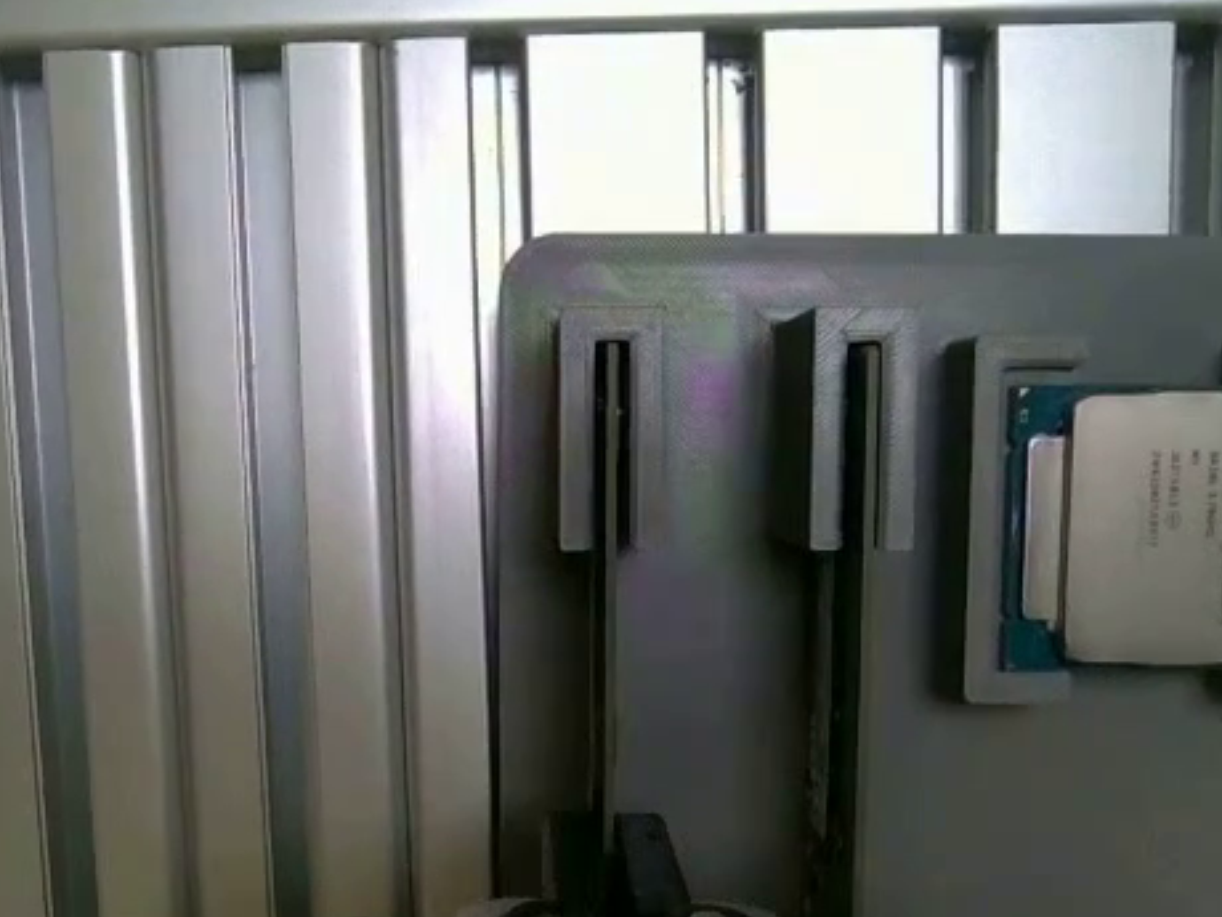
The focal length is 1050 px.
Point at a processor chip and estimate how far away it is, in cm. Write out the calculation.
Pixel: (1191, 482)
Edges: (1187, 392), (1187, 663)
Size in the image = 663 − 392 = 271 px
Physical size ≈ 4.2 cm
Depth = focal length × physical size / size in the image = 1050 × 4.2 / 271 = 16.3 cm
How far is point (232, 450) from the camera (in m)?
0.180
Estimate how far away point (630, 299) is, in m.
0.171
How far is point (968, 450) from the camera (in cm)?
16.3
